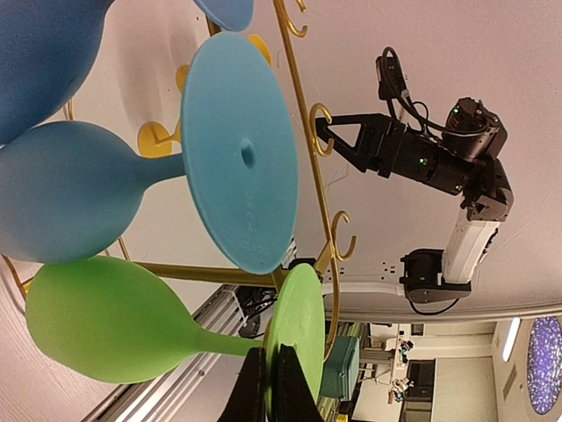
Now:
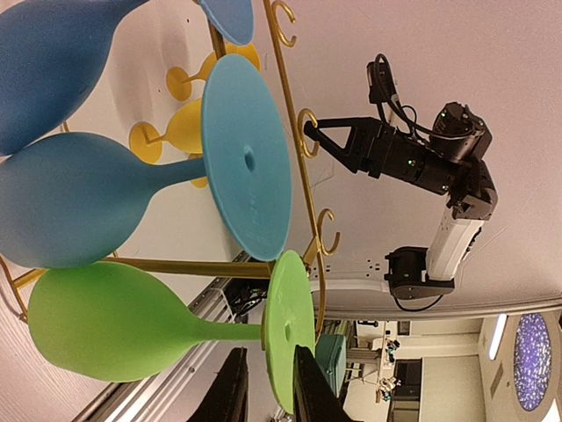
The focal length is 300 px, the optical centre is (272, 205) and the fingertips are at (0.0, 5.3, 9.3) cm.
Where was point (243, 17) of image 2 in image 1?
[240, 2]
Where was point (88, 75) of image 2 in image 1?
[77, 64]
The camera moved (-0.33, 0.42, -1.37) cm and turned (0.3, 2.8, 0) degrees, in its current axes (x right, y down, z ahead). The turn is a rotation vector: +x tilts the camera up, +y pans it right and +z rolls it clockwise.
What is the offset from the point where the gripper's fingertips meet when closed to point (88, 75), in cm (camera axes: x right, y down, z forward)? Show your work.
In image 1: (77, 64)
Lens distortion: too large to triangulate
Estimated depth ≈ 11.6 cm
Right of the camera ≈ -8.9 cm
Down from the camera ≈ -6.3 cm
From the fingertips = (right, down, depth) - fingertips = (-8.9, -6.3, 11.6) - (0.0, 5.3, 9.3) = (-8.9, -11.6, 2.3) cm
If I closed now, would that point be between the fingertips? no
